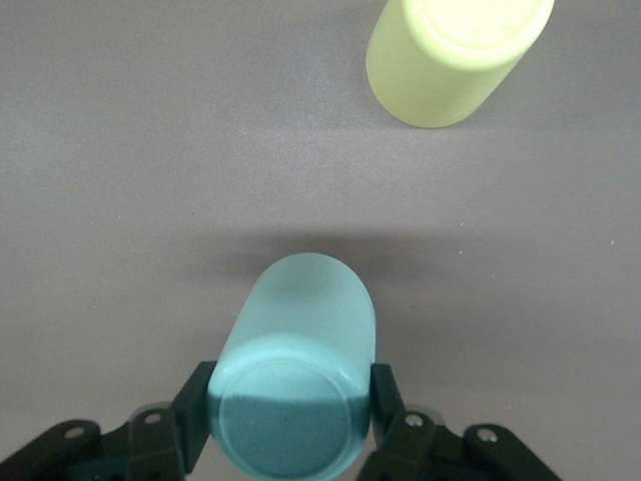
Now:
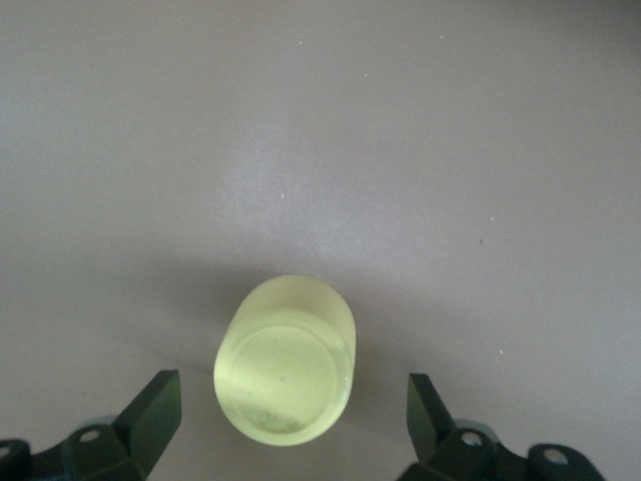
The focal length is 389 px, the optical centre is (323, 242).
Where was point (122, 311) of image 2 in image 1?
[256, 99]
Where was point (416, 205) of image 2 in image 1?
out of view
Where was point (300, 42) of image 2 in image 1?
out of view
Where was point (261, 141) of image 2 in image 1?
out of view
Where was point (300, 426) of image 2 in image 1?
[516, 30]
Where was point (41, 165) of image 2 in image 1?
out of view
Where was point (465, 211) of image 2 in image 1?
out of view
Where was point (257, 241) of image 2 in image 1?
out of view
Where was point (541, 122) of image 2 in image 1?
out of view
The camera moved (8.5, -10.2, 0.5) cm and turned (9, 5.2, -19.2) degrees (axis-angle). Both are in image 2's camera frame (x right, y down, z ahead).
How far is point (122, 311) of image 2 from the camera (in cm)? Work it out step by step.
Match in image 1: (256, 99)
Lens distortion: small
Without the rotation = (256, 99) rotated by (-9, -5.2, 19.2) degrees = (263, 144)
Shift in y = 144 − 311 = -167 px
Pixels from centre = 144 − 242 = -98 px
Depth = (focal length × move down − pixels from centre × move ahead) ÷ shift = (389 × (-10.2) − (-98) × 0.5) ÷ (-167) = (-3967.8 − (-49)) ÷ (-167) = -3918.8 ÷ (-167) = 23.5 cm
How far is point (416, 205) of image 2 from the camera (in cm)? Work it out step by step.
Match in image 1: out of view, so can't triangulate
Depth by eye ≈ 23.9 cm
